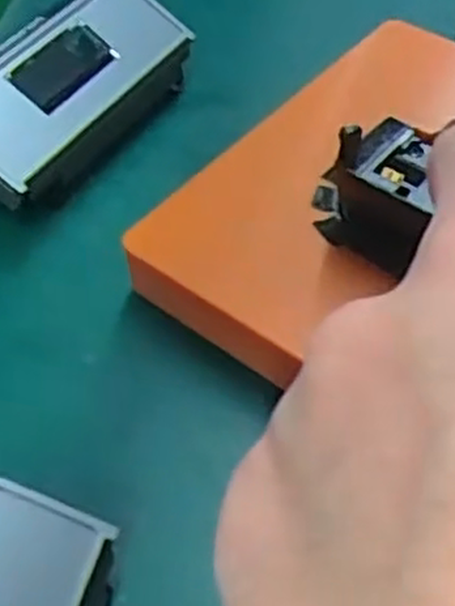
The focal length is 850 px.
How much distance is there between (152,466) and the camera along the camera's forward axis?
0.170m

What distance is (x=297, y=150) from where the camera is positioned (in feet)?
0.669

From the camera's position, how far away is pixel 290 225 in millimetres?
191

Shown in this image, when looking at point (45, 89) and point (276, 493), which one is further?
point (45, 89)

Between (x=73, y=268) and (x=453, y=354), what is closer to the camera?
(x=453, y=354)

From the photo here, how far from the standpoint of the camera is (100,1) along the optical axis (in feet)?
0.754

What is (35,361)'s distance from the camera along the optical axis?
19.2 centimetres

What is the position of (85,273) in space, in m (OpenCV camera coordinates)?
(-0.034, -0.007, 0.206)

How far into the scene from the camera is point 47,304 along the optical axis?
203 millimetres

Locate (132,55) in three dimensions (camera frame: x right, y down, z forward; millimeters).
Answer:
(-26, -67, 229)

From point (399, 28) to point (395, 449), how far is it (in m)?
0.179

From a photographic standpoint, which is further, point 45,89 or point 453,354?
point 45,89

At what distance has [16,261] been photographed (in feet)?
0.690

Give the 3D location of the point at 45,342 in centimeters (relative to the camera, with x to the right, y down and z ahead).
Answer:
(-4.2, 0.9, 19.5)

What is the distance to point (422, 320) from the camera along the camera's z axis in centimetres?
8.9

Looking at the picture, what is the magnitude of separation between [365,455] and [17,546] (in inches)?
3.08

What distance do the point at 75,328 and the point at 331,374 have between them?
4.48 inches

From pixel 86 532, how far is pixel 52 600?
0.040 feet

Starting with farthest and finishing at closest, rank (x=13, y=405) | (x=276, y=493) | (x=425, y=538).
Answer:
(x=13, y=405), (x=276, y=493), (x=425, y=538)

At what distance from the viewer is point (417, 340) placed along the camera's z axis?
0.287 feet

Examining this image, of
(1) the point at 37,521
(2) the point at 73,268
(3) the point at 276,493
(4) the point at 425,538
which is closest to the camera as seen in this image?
(4) the point at 425,538

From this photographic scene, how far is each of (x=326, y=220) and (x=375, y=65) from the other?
0.189 feet
